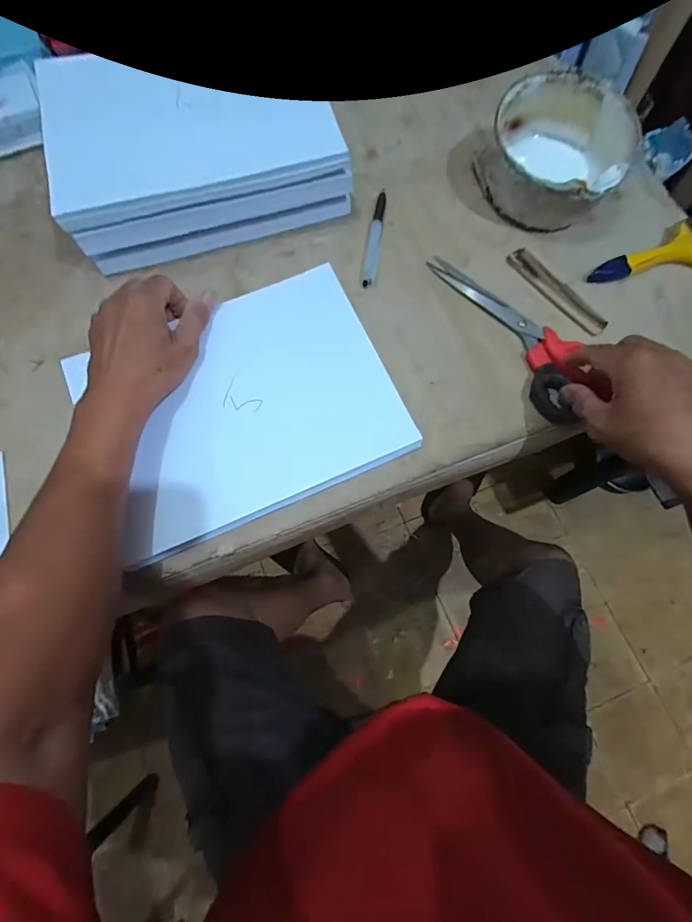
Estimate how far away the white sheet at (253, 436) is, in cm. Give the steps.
Edges: (121, 549), (415, 422)
Actual size across the view ≈ 30.0 cm
Size in pixels = √((415 - 121)² + (549 - 422)²) = 320 px
Focal length ≈ 410 px
Distance = focal length · actual size / size in pixels = 410 · 30.0 / 320 = 38.4 cm
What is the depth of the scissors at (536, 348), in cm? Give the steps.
Edges: (436, 256), (564, 426)
Actual size across the view ≈ 21.3 cm
Size in pixels = √((564 - 436)² + (426 - 256)²) = 213 px
Distance = focal length · actual size / size in pixels = 410 · 21.3 / 213 = 41.0 cm
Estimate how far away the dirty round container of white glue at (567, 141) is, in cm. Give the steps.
Edges: (588, 77), (522, 229)
Actual size across the view ≈ 17.9 cm
Size in pixels = √((588 - 522)² + (229 - 77)²) = 166 px
Distance = focal length · actual size / size in pixels = 410 · 17.9 / 166 = 44.2 cm
